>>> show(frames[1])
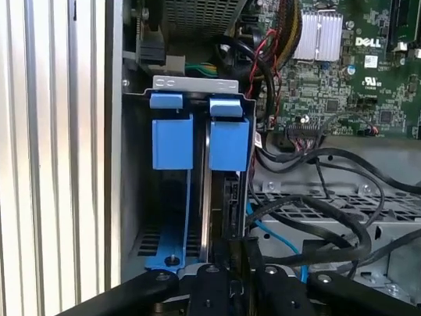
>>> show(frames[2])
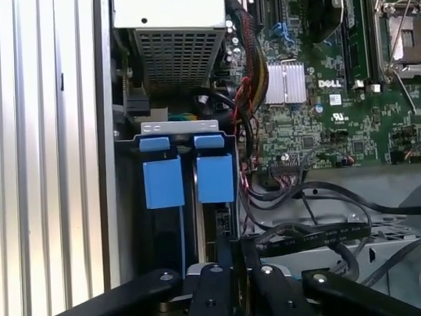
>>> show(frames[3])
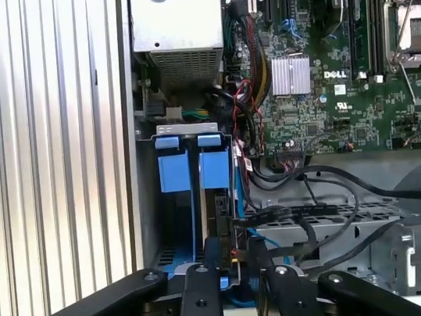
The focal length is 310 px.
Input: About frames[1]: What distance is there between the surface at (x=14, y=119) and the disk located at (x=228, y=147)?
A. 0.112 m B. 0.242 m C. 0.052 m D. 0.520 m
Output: B. 0.242 m
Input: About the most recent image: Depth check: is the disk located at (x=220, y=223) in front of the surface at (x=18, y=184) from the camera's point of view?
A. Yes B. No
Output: A. Yes
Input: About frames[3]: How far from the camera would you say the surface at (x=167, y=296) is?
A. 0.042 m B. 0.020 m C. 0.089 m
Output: C. 0.089 m
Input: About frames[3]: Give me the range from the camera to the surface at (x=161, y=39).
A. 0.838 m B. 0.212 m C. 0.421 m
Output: B. 0.212 m
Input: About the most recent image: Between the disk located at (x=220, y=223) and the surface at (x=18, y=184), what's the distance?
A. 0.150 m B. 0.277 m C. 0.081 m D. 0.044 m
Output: B. 0.277 m
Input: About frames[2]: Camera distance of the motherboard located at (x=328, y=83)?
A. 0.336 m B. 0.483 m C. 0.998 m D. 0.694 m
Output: A. 0.336 m
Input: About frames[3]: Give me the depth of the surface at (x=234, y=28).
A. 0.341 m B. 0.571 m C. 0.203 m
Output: A. 0.341 m
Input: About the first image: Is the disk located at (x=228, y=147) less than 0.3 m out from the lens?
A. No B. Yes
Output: B. Yes
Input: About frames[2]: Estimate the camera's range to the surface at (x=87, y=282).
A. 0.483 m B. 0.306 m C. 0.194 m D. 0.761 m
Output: B. 0.306 m
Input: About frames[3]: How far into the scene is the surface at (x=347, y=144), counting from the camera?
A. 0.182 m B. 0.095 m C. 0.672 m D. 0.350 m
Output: D. 0.350 m
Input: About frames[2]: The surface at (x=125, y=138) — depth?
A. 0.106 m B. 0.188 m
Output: B. 0.188 m
